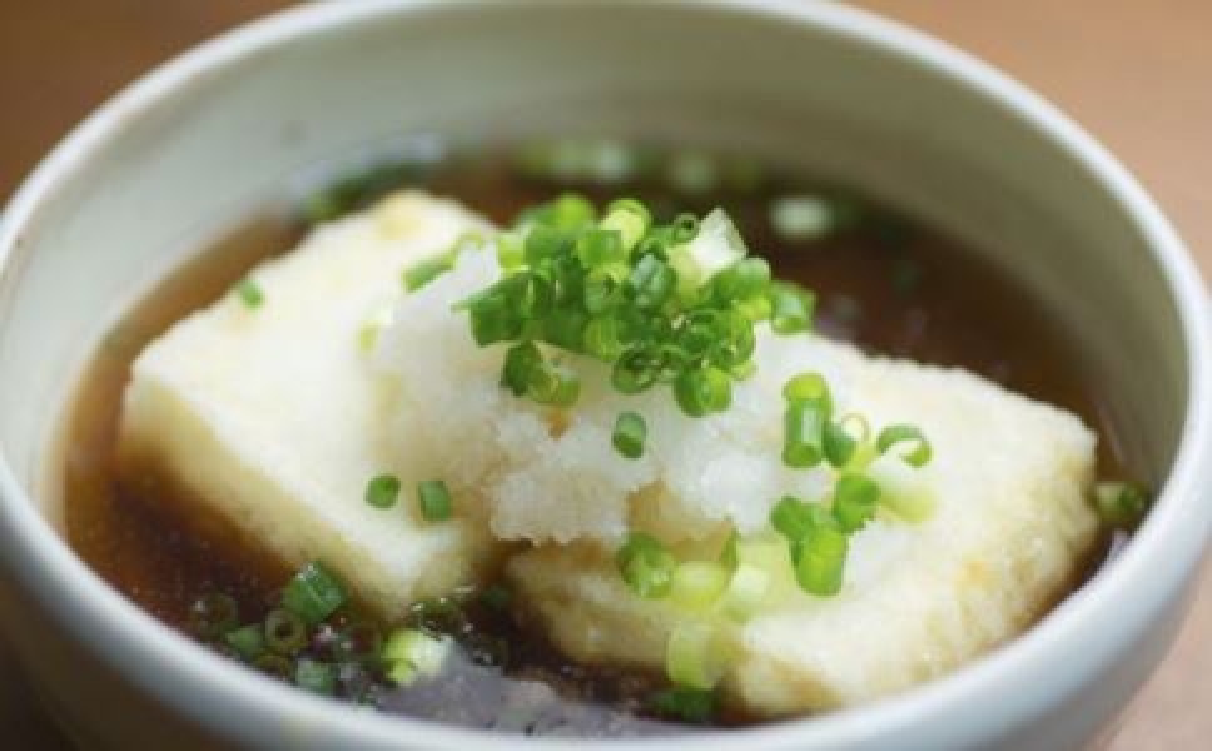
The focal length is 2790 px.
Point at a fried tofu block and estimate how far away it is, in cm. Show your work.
Location: (890, 567)
Endpoints: (574, 657), (1090, 481)
Size in pixels = sqrt((1090 - 574)^2 + (657 - 481)^2) = 545 px
Real size ≈ 5.2 cm
Depth = focal length * real size / size in pixels = 2790 * 5.2 / 545 = 26.6 cm
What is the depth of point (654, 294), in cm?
26.0
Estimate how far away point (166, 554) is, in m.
0.28
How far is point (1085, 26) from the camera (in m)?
0.39
